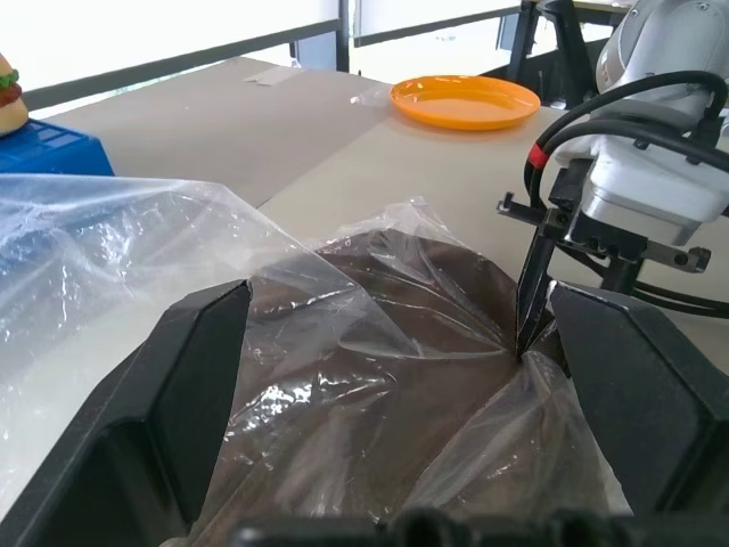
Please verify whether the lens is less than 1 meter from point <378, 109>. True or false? true
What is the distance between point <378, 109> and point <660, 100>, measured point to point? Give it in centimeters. 43.9 centimeters
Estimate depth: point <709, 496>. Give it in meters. 0.062 meters
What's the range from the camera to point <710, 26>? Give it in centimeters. 20.4 centimeters
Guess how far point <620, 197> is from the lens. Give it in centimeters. 16.9 centimeters
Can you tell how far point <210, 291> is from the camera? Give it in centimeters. 9.2 centimeters
